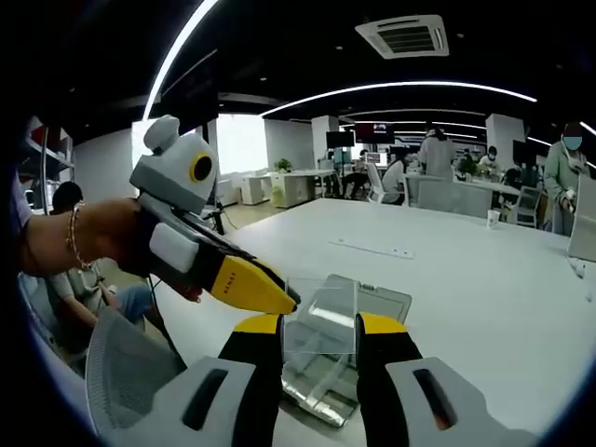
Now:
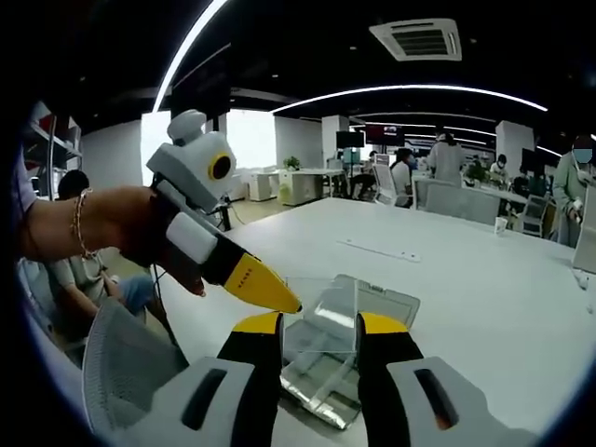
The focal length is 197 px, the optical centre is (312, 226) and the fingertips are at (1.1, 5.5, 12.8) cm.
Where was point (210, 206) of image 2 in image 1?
[199, 210]
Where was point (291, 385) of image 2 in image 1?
[289, 385]
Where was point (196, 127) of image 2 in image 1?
[170, 133]
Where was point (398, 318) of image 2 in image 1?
[393, 317]
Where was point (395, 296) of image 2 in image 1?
[386, 294]
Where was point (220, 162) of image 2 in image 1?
[200, 162]
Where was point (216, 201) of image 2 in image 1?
[203, 205]
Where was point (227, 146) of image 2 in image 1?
[206, 147]
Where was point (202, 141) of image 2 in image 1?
[178, 146]
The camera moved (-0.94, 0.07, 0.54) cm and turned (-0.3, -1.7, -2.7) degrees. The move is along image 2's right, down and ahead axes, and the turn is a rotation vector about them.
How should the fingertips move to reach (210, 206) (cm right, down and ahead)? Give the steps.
In image 1: (199, 210)
Lens distortion: too large to triangulate
Depth ≈ 17.3 cm
Right of the camera ≈ -10.0 cm
Down from the camera ≈ -2.0 cm
From the fingertips = (right, down, depth) - fingertips = (-10.0, -2.0, 17.3) - (1.1, 5.5, 12.8) = (-11.1, -7.5, 4.5) cm
Between the fingers? no
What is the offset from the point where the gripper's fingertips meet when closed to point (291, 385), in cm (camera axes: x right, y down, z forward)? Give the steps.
In image 1: (289, 385)
Lens distortion: too large to triangulate
Depth ≈ 21.0 cm
Right of the camera ≈ -3.0 cm
Down from the camera ≈ 22.4 cm
From the fingertips = (right, down, depth) - fingertips = (-3.0, 22.4, 21.0) - (1.1, 5.5, 12.8) = (-4.1, 16.9, 8.2) cm
Between the fingers? no
